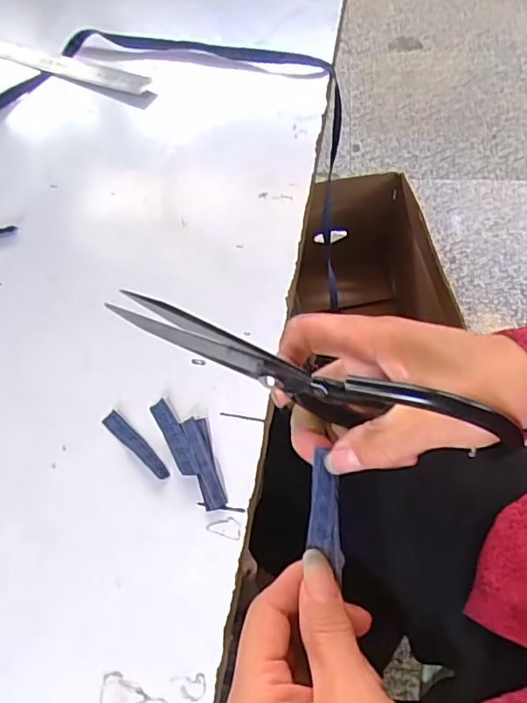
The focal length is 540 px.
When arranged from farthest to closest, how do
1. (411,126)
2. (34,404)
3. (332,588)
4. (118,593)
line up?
(411,126), (34,404), (118,593), (332,588)

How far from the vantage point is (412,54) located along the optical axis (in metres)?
1.760

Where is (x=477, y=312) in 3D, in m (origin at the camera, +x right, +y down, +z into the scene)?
(0.488, -0.088, 1.267)

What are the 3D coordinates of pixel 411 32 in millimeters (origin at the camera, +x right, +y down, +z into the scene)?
(475, -1027, 1803)

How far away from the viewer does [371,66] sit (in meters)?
1.754

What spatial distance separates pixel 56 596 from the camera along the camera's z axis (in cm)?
28.1

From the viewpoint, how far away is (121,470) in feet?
1.037

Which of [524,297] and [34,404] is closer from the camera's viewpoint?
[34,404]

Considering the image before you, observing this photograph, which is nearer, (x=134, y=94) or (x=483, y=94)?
(x=134, y=94)

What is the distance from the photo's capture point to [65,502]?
1.012 feet

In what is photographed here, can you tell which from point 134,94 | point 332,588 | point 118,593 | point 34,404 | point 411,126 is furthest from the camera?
point 411,126

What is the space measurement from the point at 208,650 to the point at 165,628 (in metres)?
0.025

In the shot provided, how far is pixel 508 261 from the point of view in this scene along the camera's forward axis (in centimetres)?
135.5

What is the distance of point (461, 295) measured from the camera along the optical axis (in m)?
1.303

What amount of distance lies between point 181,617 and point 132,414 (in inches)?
4.78

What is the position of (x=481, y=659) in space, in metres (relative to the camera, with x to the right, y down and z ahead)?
(0.177, 0.250, 0.442)

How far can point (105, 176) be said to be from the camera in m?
0.453

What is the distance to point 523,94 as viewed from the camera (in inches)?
65.15

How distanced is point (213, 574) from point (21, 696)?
0.109 meters

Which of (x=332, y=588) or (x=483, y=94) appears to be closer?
(x=332, y=588)

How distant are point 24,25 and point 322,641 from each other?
0.838 meters

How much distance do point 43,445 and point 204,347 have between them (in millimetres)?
158

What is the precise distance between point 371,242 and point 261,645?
1.164 metres
